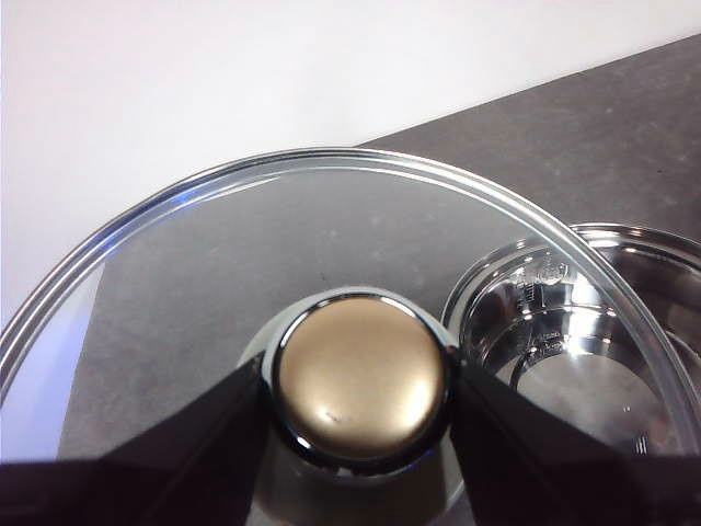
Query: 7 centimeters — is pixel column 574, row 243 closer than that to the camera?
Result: no
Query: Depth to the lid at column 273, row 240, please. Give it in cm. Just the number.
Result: 74.0
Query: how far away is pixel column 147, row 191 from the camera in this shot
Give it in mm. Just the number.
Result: 818
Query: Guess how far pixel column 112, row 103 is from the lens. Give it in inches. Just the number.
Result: 28.0
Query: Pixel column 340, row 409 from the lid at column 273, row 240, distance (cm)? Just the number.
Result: 65.5
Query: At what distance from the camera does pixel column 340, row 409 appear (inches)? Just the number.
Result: 3.9
